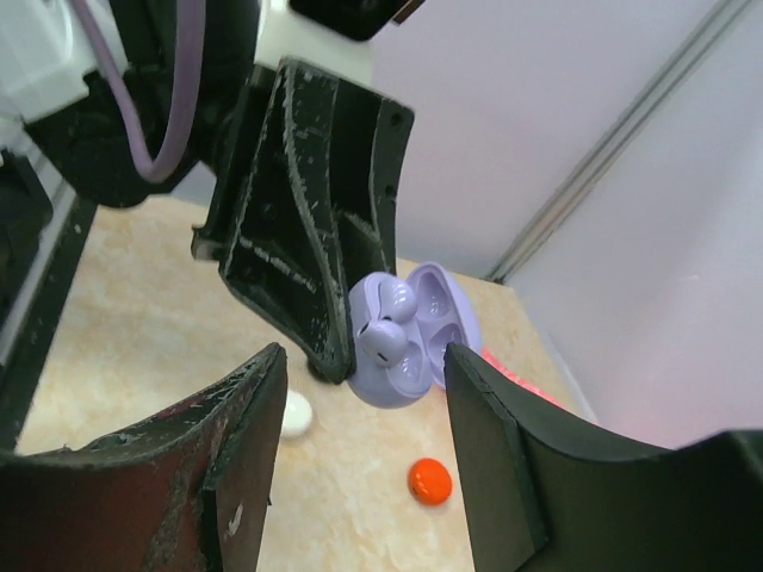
Q: If two balls were rolled at equal speed straight from the camera, one to the white disc and one to the earbud located at (383, 339), which object would be hit later, the white disc or the earbud located at (383, 339)? Format: JSON
A: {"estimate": "the white disc"}
Q: Suppose scene points in front of the lens get negative z values. Which object's z is the minimum of the two, the white disc or the earbud located at (383, 339)? Format: JSON
A: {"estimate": "the white disc"}
